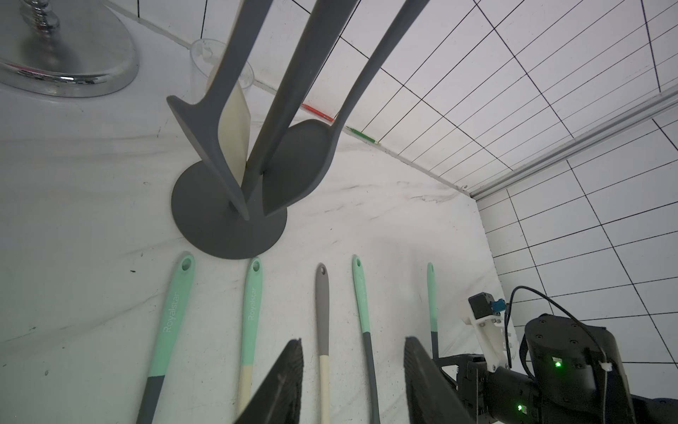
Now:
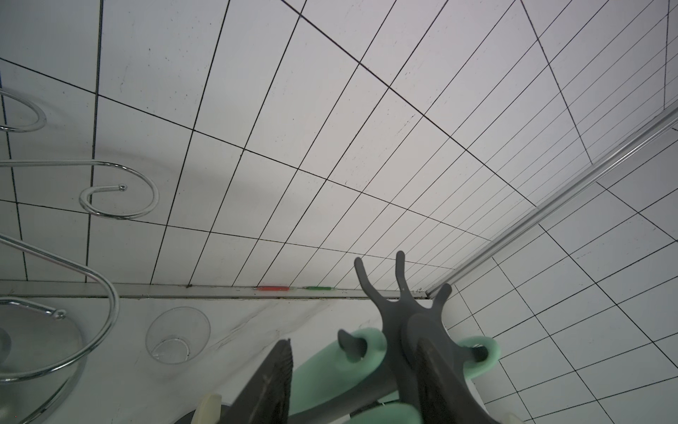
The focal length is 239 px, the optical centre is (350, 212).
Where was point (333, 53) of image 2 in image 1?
out of view
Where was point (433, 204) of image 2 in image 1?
[532, 32]
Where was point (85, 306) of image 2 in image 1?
[136, 27]
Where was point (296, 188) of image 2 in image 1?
out of view
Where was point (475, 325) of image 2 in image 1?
[519, 230]
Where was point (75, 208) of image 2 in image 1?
out of view
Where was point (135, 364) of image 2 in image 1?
[180, 95]
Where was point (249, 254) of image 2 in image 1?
hidden
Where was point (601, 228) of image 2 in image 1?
out of view
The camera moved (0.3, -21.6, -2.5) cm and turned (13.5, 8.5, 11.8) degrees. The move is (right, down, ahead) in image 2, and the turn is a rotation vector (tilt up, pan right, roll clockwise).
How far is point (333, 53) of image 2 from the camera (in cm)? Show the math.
Match in image 1: out of view, so can't triangulate
Estimated depth ≈ 27.6 cm
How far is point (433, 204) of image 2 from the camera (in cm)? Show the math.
Match in image 1: (532, 32)
Lens distortion: small, but non-square pixels can throw off triangulation
Estimated depth ≈ 53.2 cm
